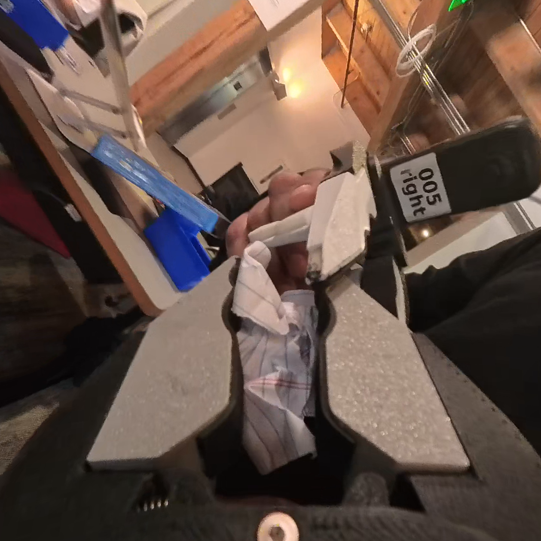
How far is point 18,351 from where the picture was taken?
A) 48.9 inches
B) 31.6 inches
A
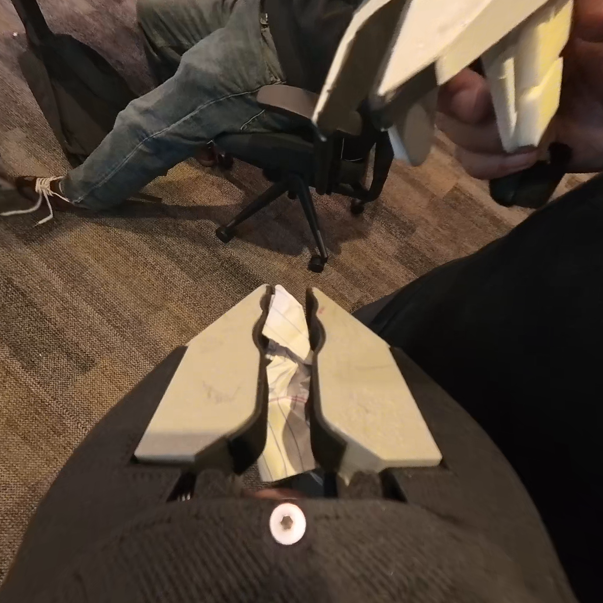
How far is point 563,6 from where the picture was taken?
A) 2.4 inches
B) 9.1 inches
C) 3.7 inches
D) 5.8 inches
C
